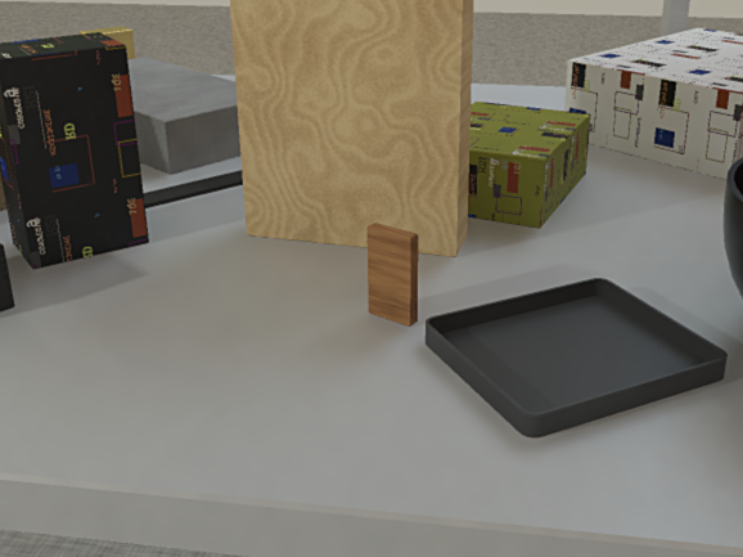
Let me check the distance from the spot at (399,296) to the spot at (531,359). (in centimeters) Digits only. 7.8
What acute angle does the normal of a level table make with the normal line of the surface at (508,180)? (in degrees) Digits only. 90
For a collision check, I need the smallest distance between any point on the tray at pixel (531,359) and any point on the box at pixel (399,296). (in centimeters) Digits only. 1.5
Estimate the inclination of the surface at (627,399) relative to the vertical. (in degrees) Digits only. 0
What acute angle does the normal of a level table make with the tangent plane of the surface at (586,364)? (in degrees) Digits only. 90
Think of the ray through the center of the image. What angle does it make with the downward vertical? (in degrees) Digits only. 65
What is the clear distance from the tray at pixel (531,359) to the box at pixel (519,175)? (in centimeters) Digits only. 10.2
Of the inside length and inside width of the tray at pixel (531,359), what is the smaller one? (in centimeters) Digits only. 9.7
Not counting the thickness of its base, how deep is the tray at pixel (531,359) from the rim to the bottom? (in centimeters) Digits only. 1.0
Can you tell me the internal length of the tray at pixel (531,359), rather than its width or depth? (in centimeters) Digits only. 11.2
